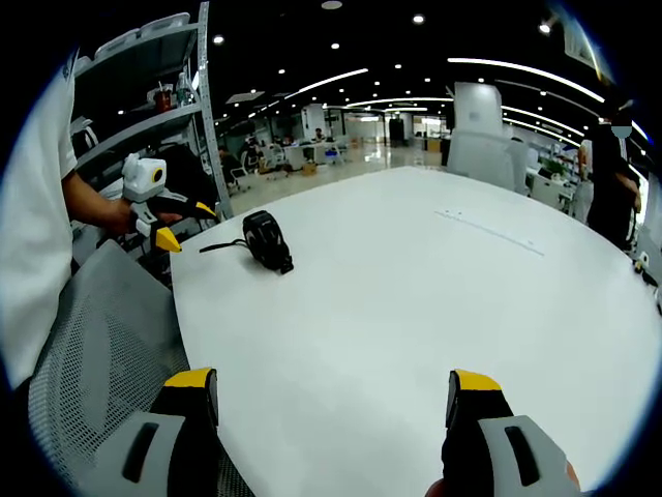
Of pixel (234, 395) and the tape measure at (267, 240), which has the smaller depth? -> Pixel (234, 395)
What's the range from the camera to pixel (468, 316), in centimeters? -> 21.0 cm
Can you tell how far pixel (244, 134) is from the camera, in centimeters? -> 496.5 cm
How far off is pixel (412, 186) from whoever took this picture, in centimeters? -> 65.7 cm
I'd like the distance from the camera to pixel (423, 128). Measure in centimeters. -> 474.2 cm
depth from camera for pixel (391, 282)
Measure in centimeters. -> 27.5 cm
